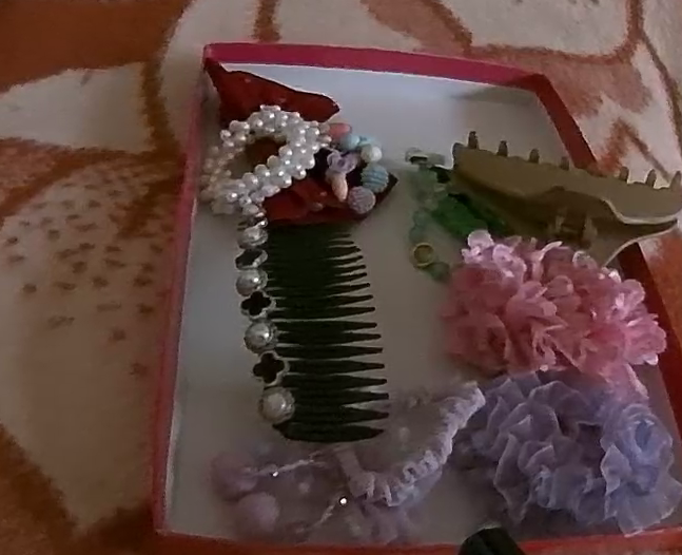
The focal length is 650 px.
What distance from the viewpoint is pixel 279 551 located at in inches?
8.45

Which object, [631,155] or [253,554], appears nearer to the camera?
[253,554]

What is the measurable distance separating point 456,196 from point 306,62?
0.476 feet

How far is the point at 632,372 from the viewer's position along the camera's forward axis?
27.2cm

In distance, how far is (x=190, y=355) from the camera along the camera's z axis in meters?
0.276

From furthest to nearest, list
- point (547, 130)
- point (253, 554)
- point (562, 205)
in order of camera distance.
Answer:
point (547, 130) → point (562, 205) → point (253, 554)

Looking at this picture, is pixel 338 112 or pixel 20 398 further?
pixel 338 112

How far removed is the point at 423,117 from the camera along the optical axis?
414mm

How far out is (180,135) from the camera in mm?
378

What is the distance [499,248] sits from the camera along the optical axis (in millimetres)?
302

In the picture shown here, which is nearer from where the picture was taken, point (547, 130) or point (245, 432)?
point (245, 432)

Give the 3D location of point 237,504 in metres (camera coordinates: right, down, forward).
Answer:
(-0.036, 0.083, 0.229)

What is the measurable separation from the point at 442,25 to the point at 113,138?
262mm

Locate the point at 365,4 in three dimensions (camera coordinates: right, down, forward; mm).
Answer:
(26, -207, 475)

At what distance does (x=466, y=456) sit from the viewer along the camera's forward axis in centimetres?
24.9

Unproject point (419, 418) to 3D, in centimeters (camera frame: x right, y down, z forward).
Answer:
(3.1, 5.3, 24.8)

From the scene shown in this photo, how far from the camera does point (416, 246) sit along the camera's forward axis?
1.114ft

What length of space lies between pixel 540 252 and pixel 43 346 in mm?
232

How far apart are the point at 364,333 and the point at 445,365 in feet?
0.156

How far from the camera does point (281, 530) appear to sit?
0.735 ft

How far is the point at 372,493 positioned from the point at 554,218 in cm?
16.2

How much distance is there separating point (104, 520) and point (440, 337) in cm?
16.6

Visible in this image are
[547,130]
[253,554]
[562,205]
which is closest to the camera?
[253,554]
